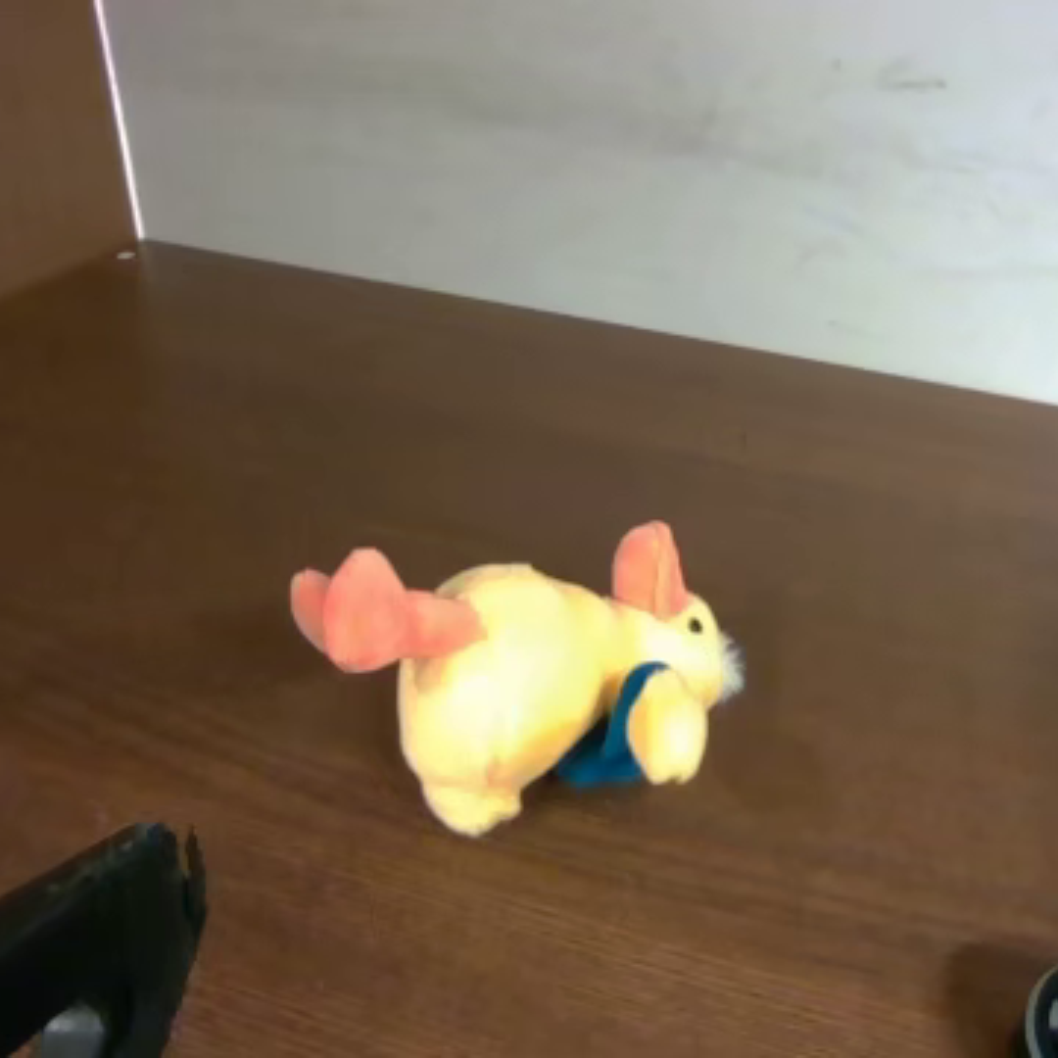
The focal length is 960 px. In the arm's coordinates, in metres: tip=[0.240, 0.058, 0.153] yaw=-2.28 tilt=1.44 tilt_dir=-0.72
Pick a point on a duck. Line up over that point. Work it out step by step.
Duck: at (521, 677)
Spot straight below the gripper: below the picture
Error right in the picture ≈ -0.027 m
Error up in the picture ≈ 0.138 m
Picture right, in the arm's axes = (cos(yaw), sin(yaw)) = (cos(-2.28), sin(-2.28)) = (-0.651, -0.759)
Picture up, in the arm's axes = (-sin(yaw), cos(yaw)) = (0.759, -0.651)
Move = error right * picture right + error up * picture up = -0.027 * (-0.651, -0.759) + 0.138 * (0.759, -0.651) = (0.122, -0.069) m
Goal = tip + move = (0.240, 0.058) + (0.122, -0.069) = (0.362, -0.011) m
Distance to move = sqrt(0.122^2 + (-0.069)^2) = 0.140 m
Lined up before moving (within 0.02 m)? 0.140 >= 0.02, so no
